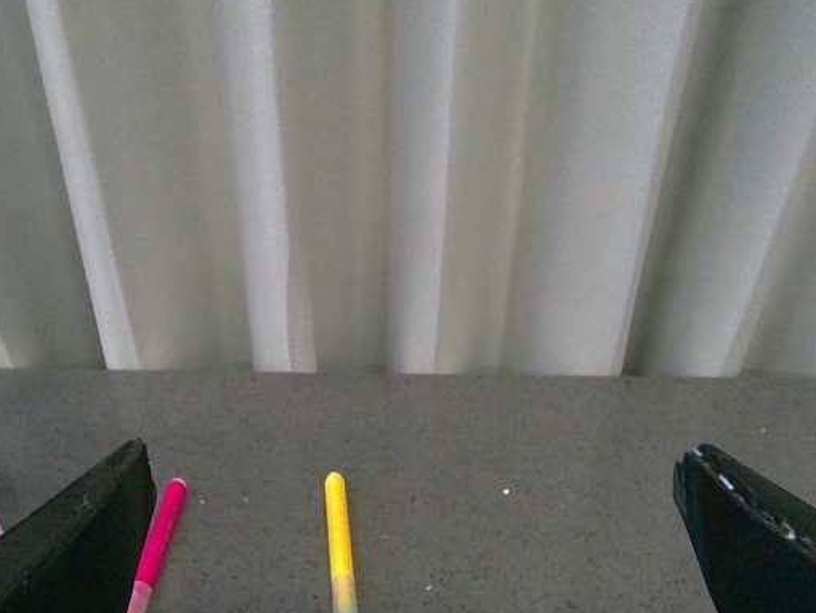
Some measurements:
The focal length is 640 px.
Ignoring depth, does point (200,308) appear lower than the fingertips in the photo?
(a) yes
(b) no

b

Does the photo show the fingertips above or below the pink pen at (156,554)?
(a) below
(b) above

b

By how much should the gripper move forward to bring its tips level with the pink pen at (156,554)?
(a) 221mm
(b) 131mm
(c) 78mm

a

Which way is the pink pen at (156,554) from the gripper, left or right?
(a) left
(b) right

a

